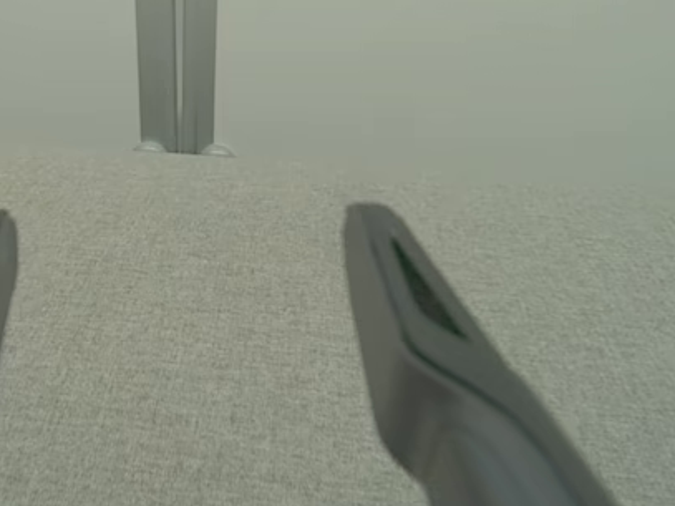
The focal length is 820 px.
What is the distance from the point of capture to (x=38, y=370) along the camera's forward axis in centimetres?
29.7

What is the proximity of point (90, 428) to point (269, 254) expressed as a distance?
0.133m

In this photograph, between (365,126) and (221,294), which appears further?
(365,126)

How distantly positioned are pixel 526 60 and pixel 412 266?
701 mm

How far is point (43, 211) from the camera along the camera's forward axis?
0.397 m

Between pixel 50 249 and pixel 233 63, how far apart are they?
434mm

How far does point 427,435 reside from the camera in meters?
0.088

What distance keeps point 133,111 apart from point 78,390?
536 millimetres

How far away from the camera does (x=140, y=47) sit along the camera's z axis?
0.747 m

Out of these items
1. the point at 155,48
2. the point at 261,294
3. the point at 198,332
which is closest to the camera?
the point at 198,332

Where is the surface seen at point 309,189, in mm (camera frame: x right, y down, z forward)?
(-15, -35, 459)

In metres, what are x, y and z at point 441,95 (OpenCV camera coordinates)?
(0.094, -0.145, 0.776)

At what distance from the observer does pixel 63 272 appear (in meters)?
0.351

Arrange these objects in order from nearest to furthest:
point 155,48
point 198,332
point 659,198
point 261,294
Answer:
point 198,332, point 261,294, point 659,198, point 155,48

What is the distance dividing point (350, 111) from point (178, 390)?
0.525 meters

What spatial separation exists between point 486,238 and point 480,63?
1.234 feet

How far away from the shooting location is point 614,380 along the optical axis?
13.32 inches

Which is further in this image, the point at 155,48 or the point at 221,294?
the point at 155,48

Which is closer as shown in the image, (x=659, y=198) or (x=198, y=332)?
(x=198, y=332)

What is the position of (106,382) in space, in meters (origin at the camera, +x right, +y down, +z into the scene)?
(-0.083, 0.048, 0.296)

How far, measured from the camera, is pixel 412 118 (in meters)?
0.788

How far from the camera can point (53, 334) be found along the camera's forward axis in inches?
12.37

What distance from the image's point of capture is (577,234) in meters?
0.441
